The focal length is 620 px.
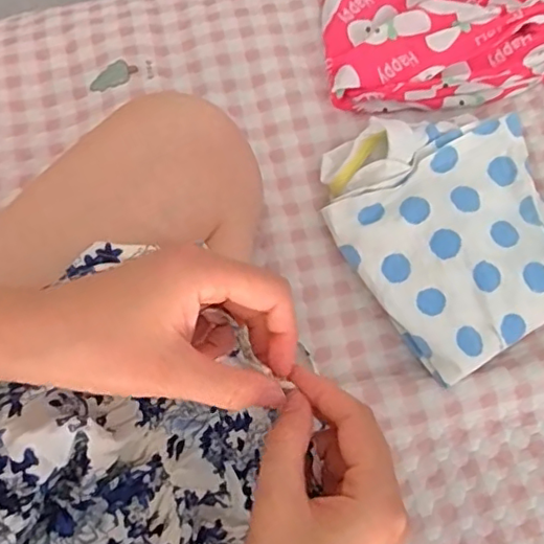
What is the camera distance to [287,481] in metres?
0.27

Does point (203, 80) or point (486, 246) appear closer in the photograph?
point (486, 246)

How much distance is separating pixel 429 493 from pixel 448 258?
16.9cm

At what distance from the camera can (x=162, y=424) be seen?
0.36 m

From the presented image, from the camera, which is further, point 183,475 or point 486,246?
point 486,246

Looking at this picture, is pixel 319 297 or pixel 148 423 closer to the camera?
pixel 148 423

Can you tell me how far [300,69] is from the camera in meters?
0.52

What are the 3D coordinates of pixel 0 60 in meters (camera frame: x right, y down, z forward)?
(-0.233, -0.183, 0.538)

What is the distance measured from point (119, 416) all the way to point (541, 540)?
302 mm

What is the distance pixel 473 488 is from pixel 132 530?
0.24 metres

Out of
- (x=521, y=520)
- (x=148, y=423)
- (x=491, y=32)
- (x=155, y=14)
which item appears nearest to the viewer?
(x=148, y=423)

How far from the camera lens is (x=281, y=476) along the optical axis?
0.889ft

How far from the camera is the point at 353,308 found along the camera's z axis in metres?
0.48

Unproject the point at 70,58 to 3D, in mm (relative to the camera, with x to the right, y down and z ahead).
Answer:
(-174, -186, 538)

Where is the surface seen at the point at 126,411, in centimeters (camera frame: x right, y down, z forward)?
(-8.1, 7.7, 34.9)

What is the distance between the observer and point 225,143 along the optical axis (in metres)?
0.41

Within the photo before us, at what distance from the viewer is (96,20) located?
549 millimetres

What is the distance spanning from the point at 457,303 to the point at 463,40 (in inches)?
8.56

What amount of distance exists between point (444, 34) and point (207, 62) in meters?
0.20

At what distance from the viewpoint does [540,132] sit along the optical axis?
512 millimetres

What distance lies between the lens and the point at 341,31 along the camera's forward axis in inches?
19.88

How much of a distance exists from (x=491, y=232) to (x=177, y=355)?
0.939 ft

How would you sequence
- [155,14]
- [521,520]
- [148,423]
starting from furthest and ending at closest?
[155,14]
[521,520]
[148,423]
